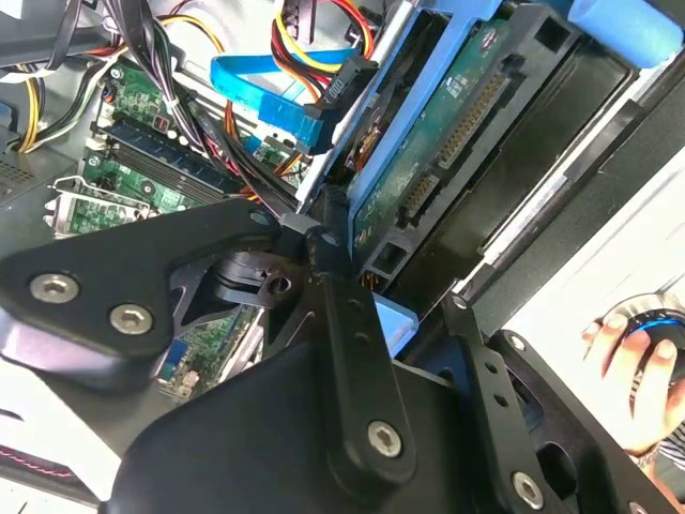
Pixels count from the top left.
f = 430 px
Measured from the camera, the closer of point (618, 393) and point (66, 190) is point (66, 190).
From the viewpoint of this photo, point (71, 258) is 7 cm away.
Seen from the camera, of point (268, 296) and point (148, 93) the further one is point (148, 93).
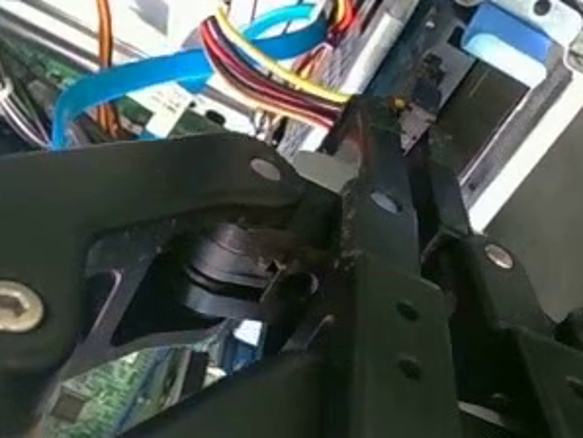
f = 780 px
Measured from the camera, the closer of point (372, 171) and point (137, 157) is point (137, 157).
From the viewpoint of this photo, point (407, 347) is 8 cm away.
Seen from the camera, of point (411, 155) and point (470, 302) the further one is point (411, 155).
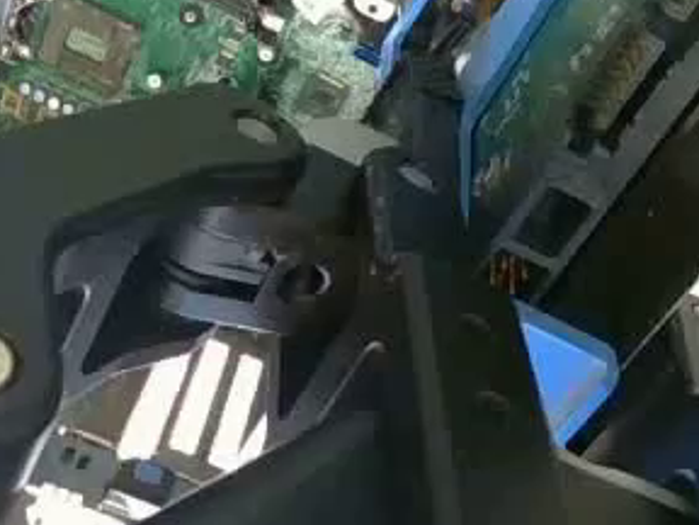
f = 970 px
Measured from the camera, the closer of point (523, 358) and point (612, 229) is point (523, 358).
From the viewpoint of this photo, point (214, 190) is 10 cm away.
Seen from the camera, of point (571, 433) and point (540, 463) the further one is point (571, 433).
